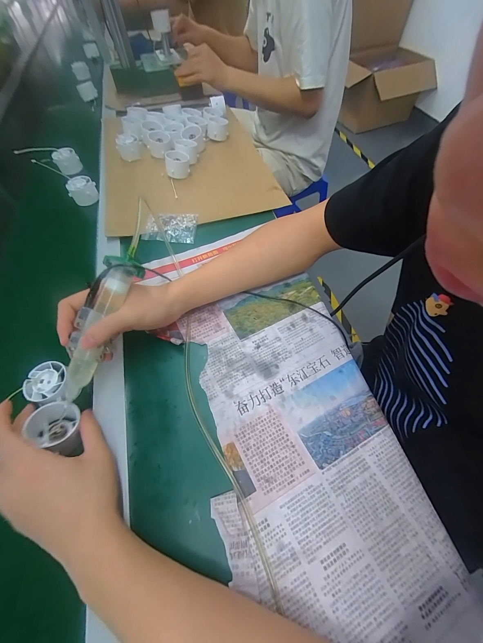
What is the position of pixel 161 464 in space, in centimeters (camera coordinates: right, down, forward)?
(-8.8, 15.8, 28.1)

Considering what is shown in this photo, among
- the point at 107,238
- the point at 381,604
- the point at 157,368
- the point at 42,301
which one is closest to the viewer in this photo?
the point at 381,604

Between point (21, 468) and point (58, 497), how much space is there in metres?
0.043

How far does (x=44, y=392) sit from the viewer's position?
30.2 cm

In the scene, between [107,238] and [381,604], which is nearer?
[381,604]

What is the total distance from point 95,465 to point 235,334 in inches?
8.49

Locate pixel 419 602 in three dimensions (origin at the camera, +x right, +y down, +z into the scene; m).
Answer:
(0.156, 0.247, 0.223)

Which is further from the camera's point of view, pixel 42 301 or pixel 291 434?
pixel 42 301

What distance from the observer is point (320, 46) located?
2.175 ft

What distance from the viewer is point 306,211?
39.3 centimetres

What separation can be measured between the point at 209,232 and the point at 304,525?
1.463ft

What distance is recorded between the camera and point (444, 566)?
23.5cm

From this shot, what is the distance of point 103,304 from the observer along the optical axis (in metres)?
0.286

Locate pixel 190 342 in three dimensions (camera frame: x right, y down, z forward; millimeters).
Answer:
(-72, 30, 357)

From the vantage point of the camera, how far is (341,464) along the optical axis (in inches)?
11.00

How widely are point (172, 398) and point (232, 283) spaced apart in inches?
6.85

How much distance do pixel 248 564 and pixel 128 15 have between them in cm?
198.7

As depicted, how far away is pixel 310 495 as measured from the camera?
0.265 meters

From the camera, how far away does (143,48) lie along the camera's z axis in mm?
905

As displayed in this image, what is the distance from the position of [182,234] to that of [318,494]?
44.0 cm

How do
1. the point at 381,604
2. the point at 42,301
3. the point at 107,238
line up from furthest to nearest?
the point at 42,301 > the point at 107,238 > the point at 381,604

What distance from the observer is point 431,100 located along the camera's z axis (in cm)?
190.1

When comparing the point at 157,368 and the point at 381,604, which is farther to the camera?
the point at 157,368
